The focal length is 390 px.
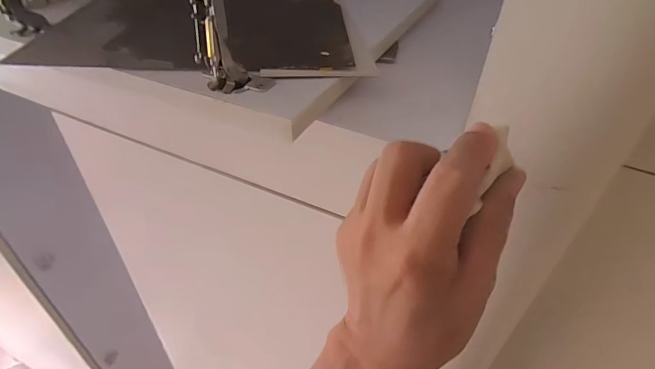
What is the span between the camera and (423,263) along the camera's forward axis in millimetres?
182

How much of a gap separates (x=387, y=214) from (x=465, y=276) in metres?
0.055

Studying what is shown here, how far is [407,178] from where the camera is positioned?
0.199 m

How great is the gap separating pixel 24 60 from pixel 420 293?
0.370 meters

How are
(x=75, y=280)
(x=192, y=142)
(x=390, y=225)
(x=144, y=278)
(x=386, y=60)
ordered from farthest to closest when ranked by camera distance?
(x=75, y=280) → (x=144, y=278) → (x=192, y=142) → (x=386, y=60) → (x=390, y=225)

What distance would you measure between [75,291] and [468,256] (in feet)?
4.802

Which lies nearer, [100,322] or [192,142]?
[192,142]

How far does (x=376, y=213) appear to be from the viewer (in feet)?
0.656

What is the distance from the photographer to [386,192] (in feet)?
0.655

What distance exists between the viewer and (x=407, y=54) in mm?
428

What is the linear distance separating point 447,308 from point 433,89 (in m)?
0.234

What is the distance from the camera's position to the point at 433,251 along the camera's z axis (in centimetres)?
18.2

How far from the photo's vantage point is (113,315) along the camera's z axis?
1479mm

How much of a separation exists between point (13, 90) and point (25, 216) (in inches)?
27.53

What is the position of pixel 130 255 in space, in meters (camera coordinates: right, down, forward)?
(-0.338, 0.123, 0.701)

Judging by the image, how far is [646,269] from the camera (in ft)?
3.558

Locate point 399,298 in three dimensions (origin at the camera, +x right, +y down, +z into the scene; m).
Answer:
(0.037, 0.057, 0.195)

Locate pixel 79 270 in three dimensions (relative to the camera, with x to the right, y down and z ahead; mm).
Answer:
(-797, 277, 1323)

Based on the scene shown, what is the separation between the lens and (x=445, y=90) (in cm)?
36.6

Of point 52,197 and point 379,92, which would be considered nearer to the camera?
point 379,92

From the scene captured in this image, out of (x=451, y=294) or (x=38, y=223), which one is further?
(x=38, y=223)

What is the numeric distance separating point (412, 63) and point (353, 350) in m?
0.291

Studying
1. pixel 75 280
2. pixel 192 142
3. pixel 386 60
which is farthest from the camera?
pixel 75 280
